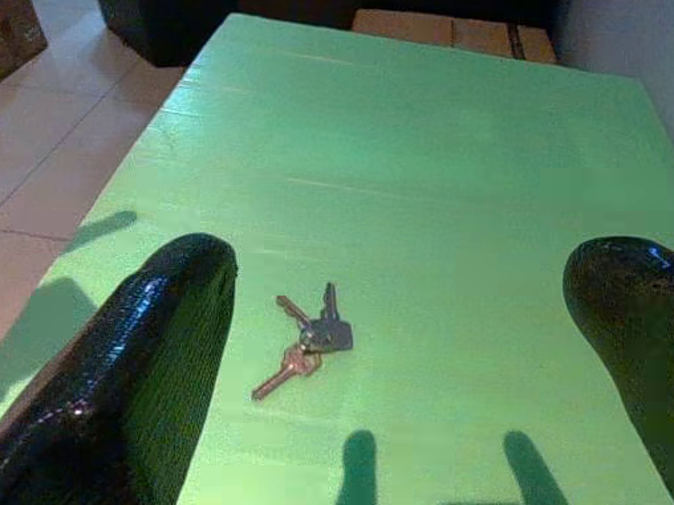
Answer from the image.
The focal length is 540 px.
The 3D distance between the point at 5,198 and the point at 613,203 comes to 108.8 cm.
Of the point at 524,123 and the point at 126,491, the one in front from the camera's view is the point at 126,491.
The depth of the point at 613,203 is 37.3 cm.
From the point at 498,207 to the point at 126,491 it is 33.4 cm.
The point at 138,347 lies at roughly 6.8 cm from the camera.
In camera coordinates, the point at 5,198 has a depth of 106.9 cm.
